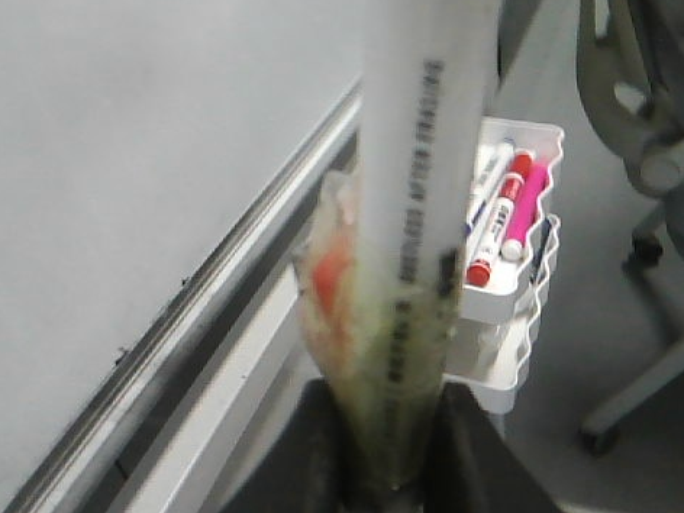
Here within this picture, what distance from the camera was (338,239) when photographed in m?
0.101

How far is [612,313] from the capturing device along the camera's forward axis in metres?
1.411

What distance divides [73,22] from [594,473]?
115.9 centimetres

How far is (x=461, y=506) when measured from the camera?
82mm

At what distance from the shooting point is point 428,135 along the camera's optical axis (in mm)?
79

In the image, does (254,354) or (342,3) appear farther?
(342,3)

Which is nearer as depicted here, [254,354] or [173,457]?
[173,457]

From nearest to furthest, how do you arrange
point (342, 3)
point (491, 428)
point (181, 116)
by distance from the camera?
point (491, 428) < point (181, 116) < point (342, 3)

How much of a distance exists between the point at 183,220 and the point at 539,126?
0.375 metres

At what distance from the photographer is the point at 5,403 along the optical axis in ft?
0.593

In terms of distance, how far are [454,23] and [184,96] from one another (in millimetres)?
172

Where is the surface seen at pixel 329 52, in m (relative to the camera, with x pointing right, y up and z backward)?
(-0.006, 0.093, -0.325)

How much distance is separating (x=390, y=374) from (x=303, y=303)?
1.9 centimetres

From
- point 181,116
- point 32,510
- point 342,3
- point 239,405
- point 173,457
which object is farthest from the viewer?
point 342,3

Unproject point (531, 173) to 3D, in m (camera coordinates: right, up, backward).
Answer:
(0.140, 0.062, -0.520)

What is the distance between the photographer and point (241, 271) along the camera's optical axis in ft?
0.883

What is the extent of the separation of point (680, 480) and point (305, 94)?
1072 millimetres

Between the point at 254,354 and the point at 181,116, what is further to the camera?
the point at 254,354

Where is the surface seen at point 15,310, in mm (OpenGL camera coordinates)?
(-78, -13, -179)

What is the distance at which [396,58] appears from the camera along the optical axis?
74mm

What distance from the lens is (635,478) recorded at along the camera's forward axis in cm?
113.6

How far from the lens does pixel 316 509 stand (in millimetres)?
78

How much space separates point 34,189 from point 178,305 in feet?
0.237
